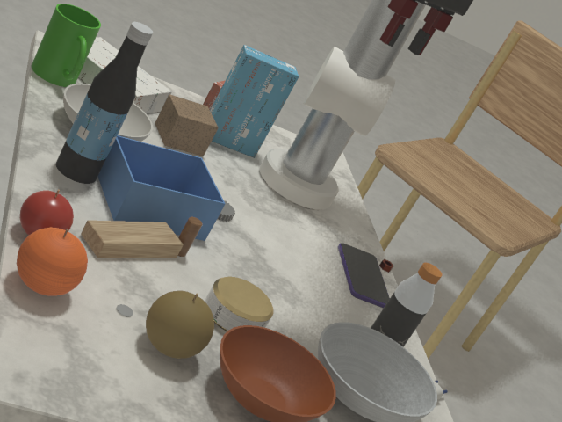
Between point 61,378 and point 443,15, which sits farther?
point 443,15

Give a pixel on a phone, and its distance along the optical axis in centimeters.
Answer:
(363, 275), 157.5 centimeters

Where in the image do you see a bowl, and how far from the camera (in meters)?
[375, 374], 1.348 meters

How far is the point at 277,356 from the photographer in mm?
1244

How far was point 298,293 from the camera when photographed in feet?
4.753

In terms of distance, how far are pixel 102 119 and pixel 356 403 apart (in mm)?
502

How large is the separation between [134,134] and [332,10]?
4.072 meters

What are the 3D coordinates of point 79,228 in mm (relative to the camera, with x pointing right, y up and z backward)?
(-258, -22, -1317)

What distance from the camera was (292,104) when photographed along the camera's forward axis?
3.994 meters

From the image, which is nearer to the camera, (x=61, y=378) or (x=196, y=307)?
(x=61, y=378)

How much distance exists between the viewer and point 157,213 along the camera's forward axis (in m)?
1.388

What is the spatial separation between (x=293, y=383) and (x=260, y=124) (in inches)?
24.31

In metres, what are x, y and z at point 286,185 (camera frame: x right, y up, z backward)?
(0.009, 0.041, -1.678)

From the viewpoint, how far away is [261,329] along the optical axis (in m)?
1.235

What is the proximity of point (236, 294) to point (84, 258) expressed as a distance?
0.223 meters

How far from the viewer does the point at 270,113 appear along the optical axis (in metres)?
1.728

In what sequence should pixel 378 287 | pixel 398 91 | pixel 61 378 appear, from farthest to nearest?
pixel 398 91, pixel 378 287, pixel 61 378

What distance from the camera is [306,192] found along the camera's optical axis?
1.677m

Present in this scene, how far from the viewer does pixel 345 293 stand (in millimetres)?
1517
